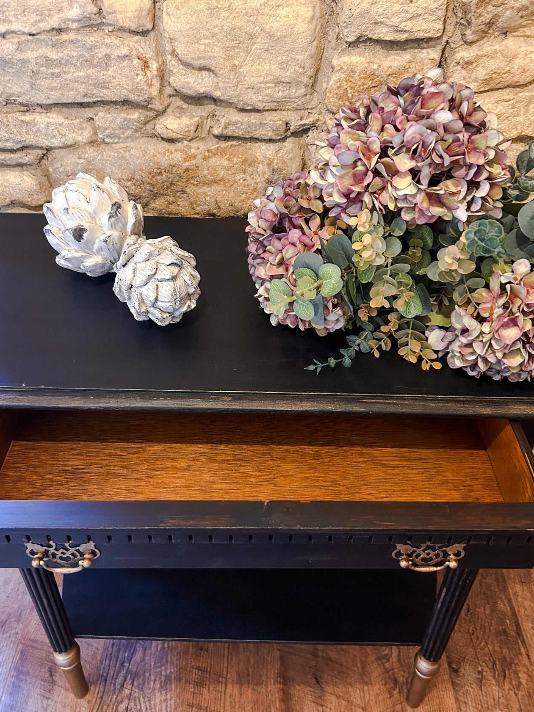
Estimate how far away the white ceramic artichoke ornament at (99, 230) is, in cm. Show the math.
Endpoints: (93, 177), (93, 276)
Actual size ≈ 15.9 cm
Size in pixels = 276 - 177 = 99 px
Focal length ≈ 620 px
Distance from the camera = focal length × actual size / size in pixels = 620 × 15.9 / 99 = 99.6 cm
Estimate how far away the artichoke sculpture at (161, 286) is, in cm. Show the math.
Endpoints: (165, 236), (165, 325)
Actual size ≈ 13.5 cm
Size in pixels = 325 - 236 = 89 px
Distance from the camera = focal length × actual size / size in pixels = 620 × 13.5 / 89 = 94.0 cm
